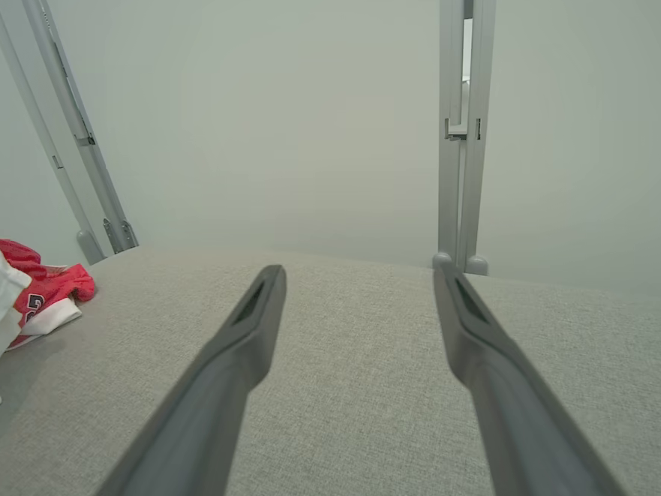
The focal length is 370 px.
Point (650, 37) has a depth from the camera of 18 inches.
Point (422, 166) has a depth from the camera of 27 inches.
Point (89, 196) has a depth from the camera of 44 inches.
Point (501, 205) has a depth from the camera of 26 inches.
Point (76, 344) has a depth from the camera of 16 inches.
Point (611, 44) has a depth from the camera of 19 inches.
